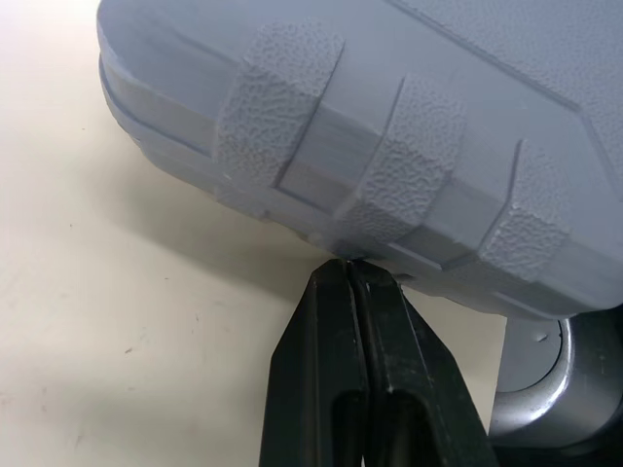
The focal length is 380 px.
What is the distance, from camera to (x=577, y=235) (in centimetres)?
6.4

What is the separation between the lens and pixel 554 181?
63 millimetres

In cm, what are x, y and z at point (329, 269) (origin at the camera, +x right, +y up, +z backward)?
(0.3, -0.8, -8.5)

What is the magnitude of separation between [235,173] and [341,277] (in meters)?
0.03

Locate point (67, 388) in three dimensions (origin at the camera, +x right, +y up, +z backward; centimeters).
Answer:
(-5.3, -3.3, -8.0)

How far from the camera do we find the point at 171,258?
3.54 inches

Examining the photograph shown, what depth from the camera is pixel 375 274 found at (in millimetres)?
79

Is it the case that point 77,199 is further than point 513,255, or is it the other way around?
point 77,199

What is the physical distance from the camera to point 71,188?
87 mm

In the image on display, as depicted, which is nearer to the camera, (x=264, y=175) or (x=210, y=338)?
(x=264, y=175)

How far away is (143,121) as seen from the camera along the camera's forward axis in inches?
2.41

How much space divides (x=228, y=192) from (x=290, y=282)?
3.4 cm

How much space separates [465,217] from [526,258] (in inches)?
0.56

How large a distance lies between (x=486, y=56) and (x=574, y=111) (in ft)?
0.06

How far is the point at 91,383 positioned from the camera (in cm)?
8.1

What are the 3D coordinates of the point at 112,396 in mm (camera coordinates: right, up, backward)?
(-44, -35, -81)

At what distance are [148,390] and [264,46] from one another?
0.243 ft

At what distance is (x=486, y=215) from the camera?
6.1 centimetres

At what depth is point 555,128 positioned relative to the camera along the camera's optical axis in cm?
6.5

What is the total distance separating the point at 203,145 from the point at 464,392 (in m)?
0.06
